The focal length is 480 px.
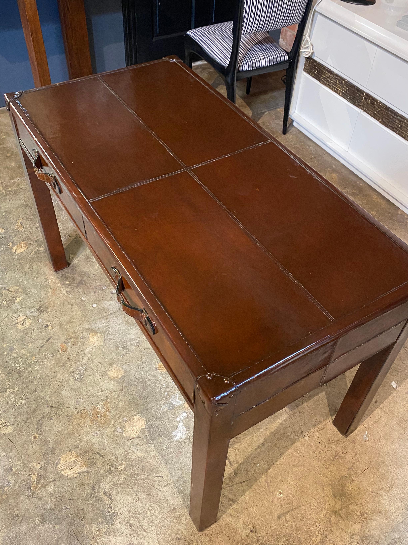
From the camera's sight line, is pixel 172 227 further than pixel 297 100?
No

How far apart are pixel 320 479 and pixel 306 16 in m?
2.17

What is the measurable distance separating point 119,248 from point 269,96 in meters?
2.43

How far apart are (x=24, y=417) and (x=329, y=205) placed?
47.9 inches

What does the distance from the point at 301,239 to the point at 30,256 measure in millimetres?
1394

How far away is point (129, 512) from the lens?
143 centimetres

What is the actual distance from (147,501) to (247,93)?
8.63 feet

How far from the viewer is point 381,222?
244 centimetres

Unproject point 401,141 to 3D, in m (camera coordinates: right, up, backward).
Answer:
(0.96, 0.63, -2.32)

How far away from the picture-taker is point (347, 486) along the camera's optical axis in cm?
151

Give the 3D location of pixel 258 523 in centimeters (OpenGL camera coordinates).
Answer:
(16, -74, -142)

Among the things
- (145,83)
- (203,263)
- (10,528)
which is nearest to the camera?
(203,263)

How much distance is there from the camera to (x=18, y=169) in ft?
8.49

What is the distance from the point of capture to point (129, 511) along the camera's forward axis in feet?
4.71

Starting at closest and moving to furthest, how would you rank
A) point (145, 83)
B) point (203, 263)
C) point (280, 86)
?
point (203, 263)
point (145, 83)
point (280, 86)

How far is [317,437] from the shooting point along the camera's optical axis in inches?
64.1

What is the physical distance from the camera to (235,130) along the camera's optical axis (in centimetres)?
157

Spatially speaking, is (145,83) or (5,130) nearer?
(145,83)

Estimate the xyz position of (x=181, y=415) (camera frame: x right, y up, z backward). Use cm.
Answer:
(-8, -50, -166)

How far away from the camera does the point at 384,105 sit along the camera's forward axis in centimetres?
233

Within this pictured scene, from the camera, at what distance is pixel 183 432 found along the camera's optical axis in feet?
5.31

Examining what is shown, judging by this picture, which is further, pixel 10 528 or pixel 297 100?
pixel 297 100

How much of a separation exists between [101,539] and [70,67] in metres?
2.62
